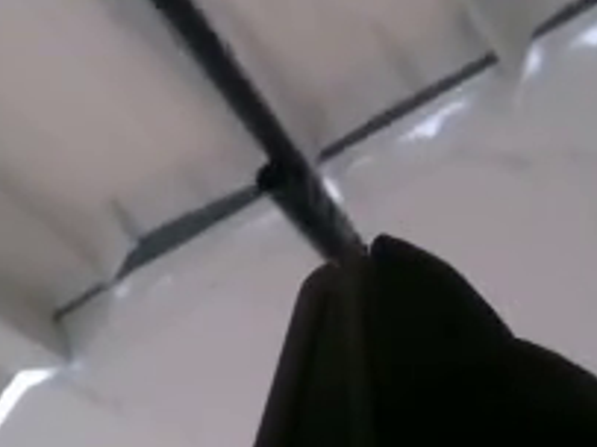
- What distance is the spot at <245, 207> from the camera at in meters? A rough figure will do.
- 1.6 m
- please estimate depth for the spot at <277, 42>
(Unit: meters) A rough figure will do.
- 1.5 m
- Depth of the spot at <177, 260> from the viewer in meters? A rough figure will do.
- 1.7 m
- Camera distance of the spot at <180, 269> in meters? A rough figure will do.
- 1.7 m
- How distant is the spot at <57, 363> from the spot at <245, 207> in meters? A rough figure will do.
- 0.4 m
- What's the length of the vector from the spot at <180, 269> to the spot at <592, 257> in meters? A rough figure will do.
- 0.7 m
